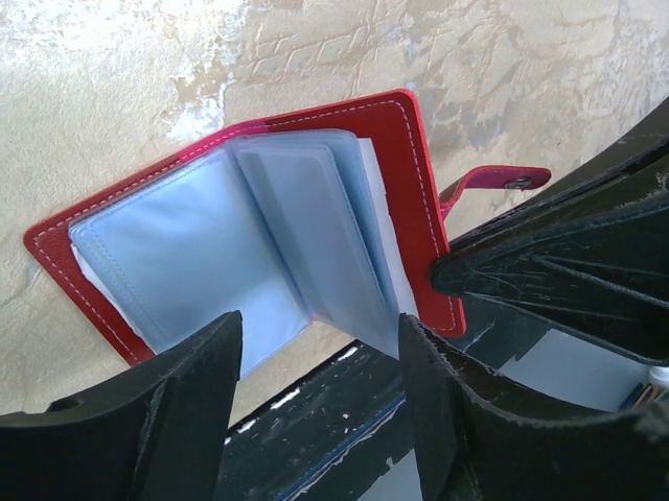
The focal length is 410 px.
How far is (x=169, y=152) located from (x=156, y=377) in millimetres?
95

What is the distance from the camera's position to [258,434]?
21.2 cm

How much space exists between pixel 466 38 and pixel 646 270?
0.525 feet

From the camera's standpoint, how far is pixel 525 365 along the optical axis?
1.189ft

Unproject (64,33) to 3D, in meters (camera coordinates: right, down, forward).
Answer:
(-0.086, -0.068, 0.125)

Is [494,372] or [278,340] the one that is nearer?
[494,372]

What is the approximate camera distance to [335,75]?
0.183 metres

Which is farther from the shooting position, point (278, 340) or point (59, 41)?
point (278, 340)

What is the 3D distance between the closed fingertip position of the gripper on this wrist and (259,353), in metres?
0.049

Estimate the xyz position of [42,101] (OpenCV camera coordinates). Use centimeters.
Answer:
(-9.4, -4.8, 12.7)

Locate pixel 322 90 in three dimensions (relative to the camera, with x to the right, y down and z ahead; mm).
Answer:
(-8, -73, 182)

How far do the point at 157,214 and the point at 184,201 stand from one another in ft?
0.035

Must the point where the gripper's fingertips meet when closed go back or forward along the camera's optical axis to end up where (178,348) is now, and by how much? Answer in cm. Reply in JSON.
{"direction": "back", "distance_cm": 4.1}

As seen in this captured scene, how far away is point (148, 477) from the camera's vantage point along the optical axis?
0.073 meters

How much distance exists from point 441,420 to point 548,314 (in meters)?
0.080

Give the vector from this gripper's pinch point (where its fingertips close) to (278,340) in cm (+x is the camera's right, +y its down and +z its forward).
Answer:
(-2.0, 1.5, 3.8)

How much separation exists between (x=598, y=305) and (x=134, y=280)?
0.540 ft

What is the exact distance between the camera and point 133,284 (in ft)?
0.483

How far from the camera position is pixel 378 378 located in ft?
0.837

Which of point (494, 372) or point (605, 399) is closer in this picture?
point (494, 372)

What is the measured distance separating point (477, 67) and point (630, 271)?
6.17 inches

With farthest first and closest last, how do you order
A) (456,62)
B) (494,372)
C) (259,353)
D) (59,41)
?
(456,62), (259,353), (59,41), (494,372)

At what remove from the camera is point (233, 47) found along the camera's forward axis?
155 mm

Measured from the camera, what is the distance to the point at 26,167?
5.07 inches

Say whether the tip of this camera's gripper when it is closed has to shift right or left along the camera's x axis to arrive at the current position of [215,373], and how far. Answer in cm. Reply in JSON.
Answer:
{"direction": "left", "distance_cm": 2.7}

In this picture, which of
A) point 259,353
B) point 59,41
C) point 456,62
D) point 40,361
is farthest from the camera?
point 456,62

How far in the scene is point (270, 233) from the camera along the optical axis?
170 millimetres
